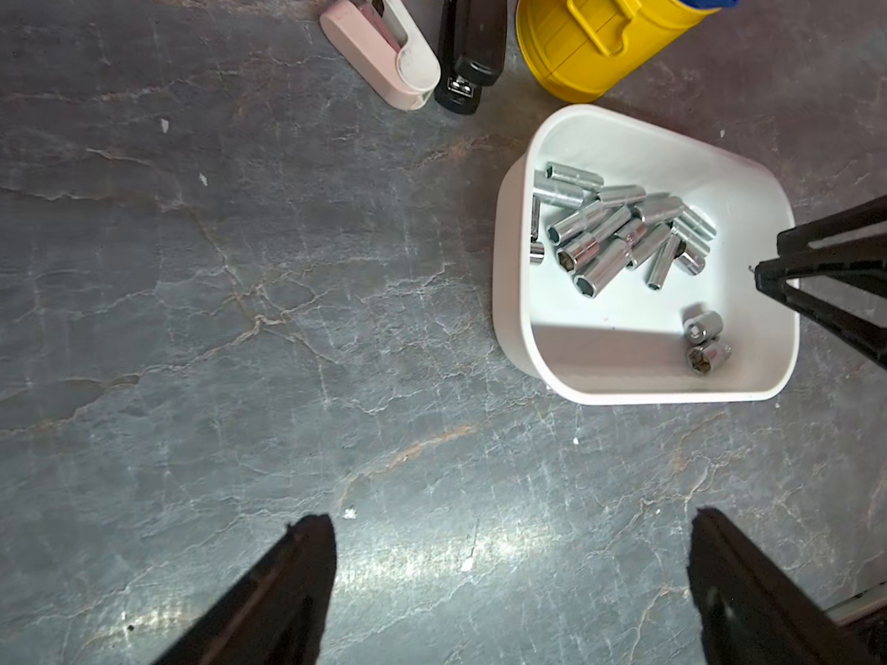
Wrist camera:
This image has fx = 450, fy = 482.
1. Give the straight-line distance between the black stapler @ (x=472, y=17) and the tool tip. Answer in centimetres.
About 25.6 centimetres from the black stapler @ (x=472, y=17).
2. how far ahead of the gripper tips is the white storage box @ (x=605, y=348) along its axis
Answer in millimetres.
Around 214 millimetres forward.
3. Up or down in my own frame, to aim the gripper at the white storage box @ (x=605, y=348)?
Move down.
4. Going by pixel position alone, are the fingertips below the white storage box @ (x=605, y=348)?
Yes.
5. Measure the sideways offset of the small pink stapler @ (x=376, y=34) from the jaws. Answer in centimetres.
That's 7.6 centimetres to the left.
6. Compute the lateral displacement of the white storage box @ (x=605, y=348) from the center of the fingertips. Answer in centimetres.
It comes to 7.1 centimetres to the right.
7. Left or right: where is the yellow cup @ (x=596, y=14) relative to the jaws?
Confirmed: right.
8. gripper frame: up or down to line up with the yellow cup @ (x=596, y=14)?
To aim directly at the yellow cup @ (x=596, y=14), the end effector must shift, in its own frame, up.
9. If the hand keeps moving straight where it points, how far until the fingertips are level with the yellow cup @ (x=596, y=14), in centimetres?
Approx. 24.2 centimetres.
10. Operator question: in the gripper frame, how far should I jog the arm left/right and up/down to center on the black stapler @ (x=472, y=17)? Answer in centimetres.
Move 2.2 centimetres to the left and 9.9 centimetres up.
